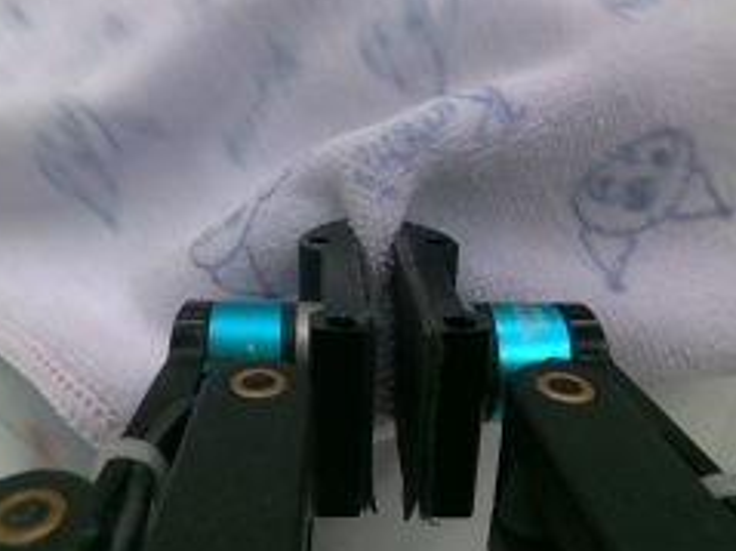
The surface at column 580, row 324 is at a depth of 3.4 in.
The towel at column 380, row 186 is at a depth of 4.3 in.
The surface at column 23, row 7 is at a depth of 7.9 in.
The surface at column 29, row 213 is at a depth of 6.2 in.
The surface at column 244, row 454 is at a depth of 2.4 in.
The surface at column 574, row 333 is at a depth of 3.3 in.
